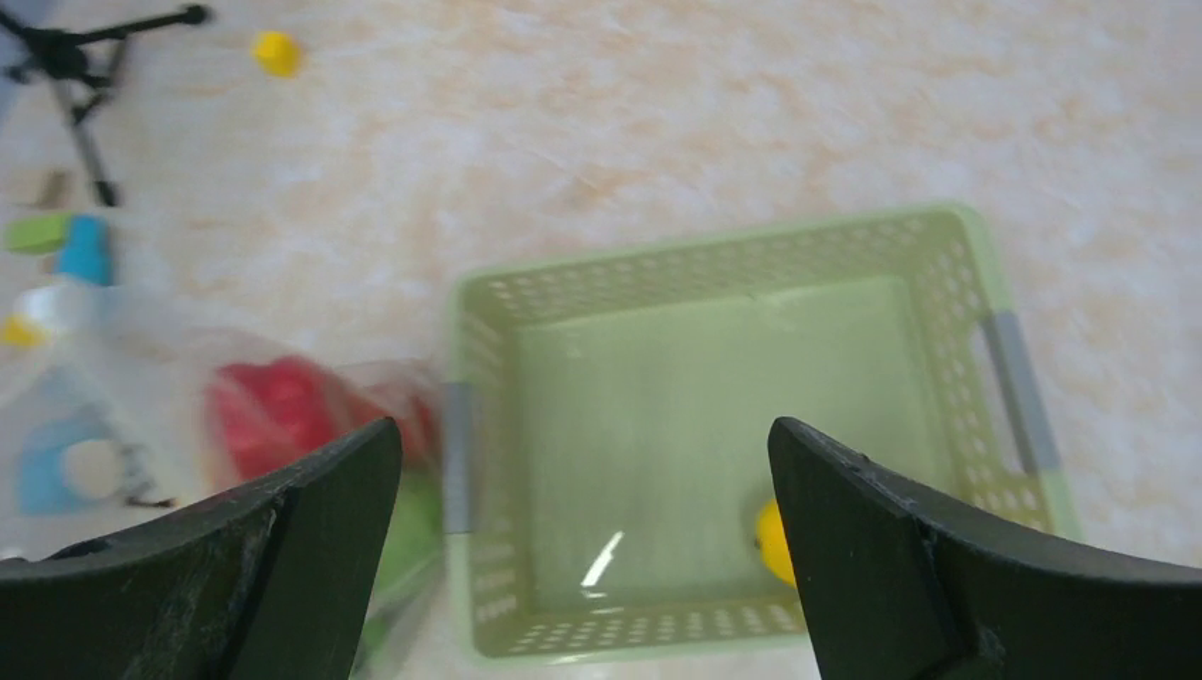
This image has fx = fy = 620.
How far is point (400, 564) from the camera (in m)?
0.328
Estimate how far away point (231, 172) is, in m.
0.504
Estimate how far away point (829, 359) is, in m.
0.392
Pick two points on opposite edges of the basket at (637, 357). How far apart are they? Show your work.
Real span: about 29.7 cm
Edge pixels: (445, 486), (1036, 394)
Span in the image = sqrt((1036 - 445)^2 + (486 - 394)^2) = 598 px
